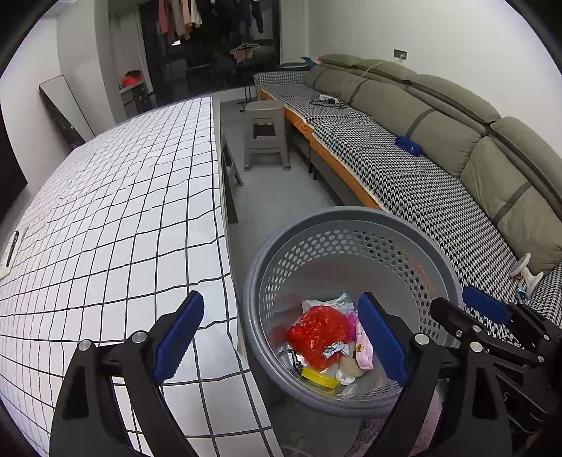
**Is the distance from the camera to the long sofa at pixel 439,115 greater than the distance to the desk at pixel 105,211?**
Yes

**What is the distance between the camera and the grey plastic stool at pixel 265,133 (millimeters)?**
1530 mm

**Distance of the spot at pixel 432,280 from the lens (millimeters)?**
244 mm

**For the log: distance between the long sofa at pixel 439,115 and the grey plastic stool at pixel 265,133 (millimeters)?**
1262 mm

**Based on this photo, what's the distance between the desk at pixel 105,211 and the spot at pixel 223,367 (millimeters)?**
328 mm

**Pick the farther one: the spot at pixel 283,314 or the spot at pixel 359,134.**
The spot at pixel 359,134

